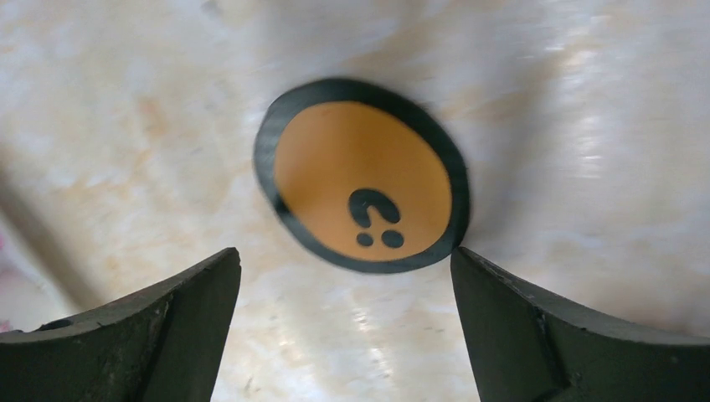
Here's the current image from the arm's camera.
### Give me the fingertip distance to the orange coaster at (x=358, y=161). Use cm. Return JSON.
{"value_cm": 4}

